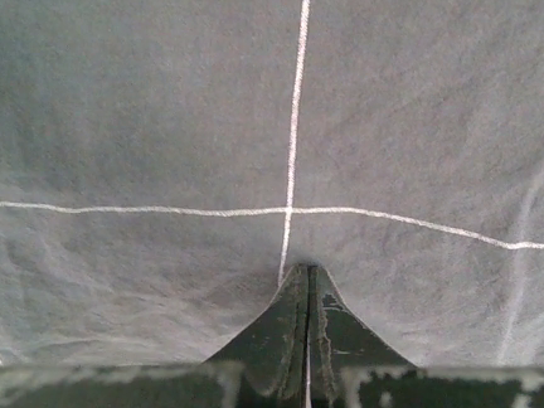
Checking the spot at (97, 319) against the spot at (98, 96), the farther from the camera turns out to be the spot at (97, 319).
The distance between the lens and the spot at (28, 137) is 13 cm.
The range from the camera to the spot at (146, 244) is 15 cm.
The estimated distance from the spot at (523, 110) to the spot at (493, 316) is 7 cm.
distance from the spot at (146, 244) to the spot at (214, 13) is roughly 7 cm
